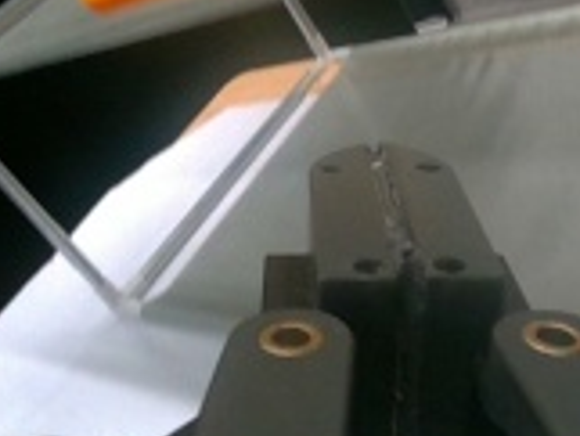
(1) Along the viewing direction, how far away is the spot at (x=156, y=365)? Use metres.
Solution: 0.45
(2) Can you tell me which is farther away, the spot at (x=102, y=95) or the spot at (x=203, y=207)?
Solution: spot at (x=102, y=95)
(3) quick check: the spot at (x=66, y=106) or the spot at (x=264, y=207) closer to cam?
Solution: spot at (x=264, y=207)
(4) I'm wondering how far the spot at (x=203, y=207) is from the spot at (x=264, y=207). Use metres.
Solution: 0.06
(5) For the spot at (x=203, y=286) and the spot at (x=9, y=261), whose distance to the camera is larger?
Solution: spot at (x=9, y=261)
